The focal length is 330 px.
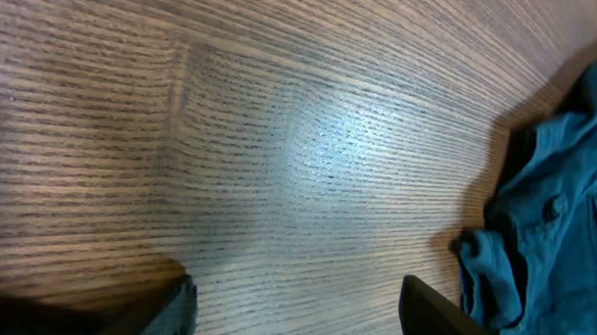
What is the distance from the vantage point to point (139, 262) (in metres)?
0.088

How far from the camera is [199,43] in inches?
3.30

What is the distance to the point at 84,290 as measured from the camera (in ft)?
0.267

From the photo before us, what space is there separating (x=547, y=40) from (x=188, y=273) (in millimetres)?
240

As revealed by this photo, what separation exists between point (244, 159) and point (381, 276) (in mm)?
98

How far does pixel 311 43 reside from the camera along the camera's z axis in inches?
4.07

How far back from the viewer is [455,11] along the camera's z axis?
14.2 cm

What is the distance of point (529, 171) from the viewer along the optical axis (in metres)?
0.207

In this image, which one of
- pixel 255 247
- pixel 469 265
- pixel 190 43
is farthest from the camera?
pixel 469 265

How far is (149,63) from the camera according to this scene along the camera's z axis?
7.8 centimetres

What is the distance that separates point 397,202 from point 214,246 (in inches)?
3.43

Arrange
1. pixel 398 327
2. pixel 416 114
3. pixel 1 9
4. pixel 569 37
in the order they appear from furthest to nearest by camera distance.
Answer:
pixel 569 37 → pixel 398 327 → pixel 416 114 → pixel 1 9

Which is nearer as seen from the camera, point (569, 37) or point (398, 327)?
point (398, 327)

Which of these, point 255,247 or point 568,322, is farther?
point 568,322

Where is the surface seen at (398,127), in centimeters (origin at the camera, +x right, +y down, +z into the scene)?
(4.2, -1.7, 13.8)

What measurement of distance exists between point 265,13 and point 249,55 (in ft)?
0.040

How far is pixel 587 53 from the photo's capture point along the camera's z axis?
25.0cm

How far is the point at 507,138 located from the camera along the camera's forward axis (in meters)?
0.204

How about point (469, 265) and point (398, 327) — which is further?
point (469, 265)

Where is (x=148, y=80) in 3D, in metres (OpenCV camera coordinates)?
(-0.036, -0.021, 0.079)

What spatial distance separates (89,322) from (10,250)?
27mm

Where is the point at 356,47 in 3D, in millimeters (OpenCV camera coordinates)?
(20, -41, 115)

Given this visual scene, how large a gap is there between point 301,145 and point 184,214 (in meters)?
0.043
